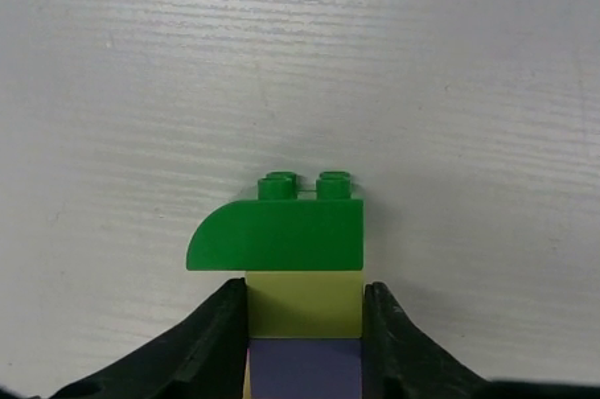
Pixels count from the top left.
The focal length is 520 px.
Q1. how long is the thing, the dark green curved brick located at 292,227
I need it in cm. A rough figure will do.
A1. 4 cm

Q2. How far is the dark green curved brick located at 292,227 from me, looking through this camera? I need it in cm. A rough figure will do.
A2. 14 cm

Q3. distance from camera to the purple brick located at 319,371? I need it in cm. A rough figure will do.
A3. 15 cm

